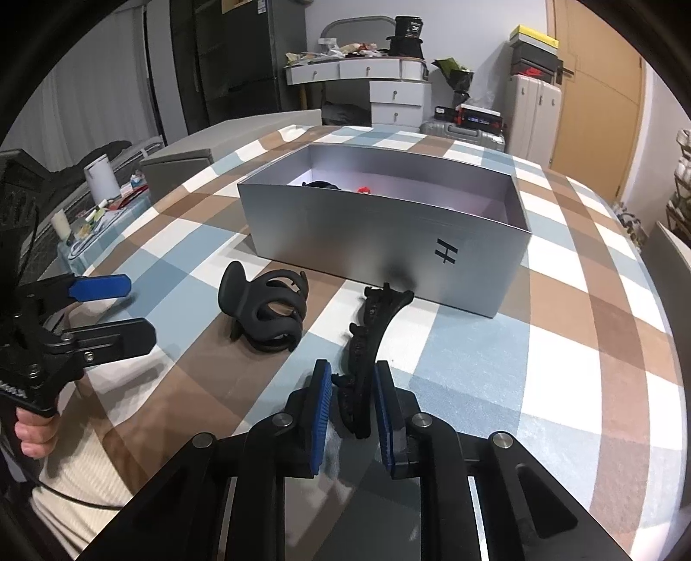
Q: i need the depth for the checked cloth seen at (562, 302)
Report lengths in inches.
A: 6.2 in
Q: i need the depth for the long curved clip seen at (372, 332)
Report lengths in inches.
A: 5.4 in
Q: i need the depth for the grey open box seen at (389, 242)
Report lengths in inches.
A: 5.7 in
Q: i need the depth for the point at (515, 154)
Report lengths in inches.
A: 46.2 in
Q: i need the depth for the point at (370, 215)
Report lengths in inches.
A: 5.4 in
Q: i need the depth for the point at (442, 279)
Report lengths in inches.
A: 5.8 in
